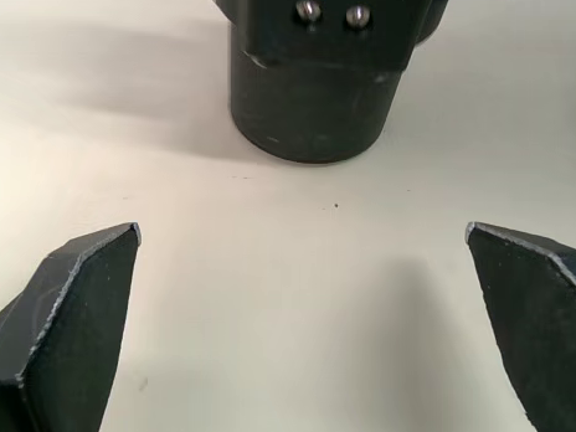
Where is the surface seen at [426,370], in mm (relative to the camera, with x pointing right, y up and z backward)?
(27, -31, -99)

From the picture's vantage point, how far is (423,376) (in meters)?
0.098

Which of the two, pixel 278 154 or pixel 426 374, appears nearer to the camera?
pixel 426 374

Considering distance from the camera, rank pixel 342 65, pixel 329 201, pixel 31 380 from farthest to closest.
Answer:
pixel 329 201, pixel 342 65, pixel 31 380

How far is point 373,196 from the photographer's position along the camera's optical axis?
4.94 inches

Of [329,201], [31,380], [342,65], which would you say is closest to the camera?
[31,380]

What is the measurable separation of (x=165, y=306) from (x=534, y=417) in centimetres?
7.0

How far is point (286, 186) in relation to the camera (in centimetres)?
12.6

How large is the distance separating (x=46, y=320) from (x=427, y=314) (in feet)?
0.250

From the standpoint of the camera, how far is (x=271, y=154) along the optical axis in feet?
0.434

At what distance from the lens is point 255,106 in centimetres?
12.2

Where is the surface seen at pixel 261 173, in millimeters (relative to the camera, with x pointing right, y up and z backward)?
(-7, 11, -128)

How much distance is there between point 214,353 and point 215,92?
0.258 ft

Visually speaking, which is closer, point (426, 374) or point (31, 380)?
point (31, 380)

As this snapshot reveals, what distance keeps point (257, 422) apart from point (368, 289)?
1.47 inches

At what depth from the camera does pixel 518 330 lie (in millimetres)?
83

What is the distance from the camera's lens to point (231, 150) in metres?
0.131

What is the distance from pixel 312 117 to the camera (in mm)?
118

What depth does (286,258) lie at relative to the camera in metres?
0.113

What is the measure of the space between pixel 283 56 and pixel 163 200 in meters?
0.047

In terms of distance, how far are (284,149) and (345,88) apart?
26 millimetres

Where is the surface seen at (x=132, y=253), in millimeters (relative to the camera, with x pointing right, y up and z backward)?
(-30, -7, -92)

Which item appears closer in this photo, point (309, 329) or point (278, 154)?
point (309, 329)
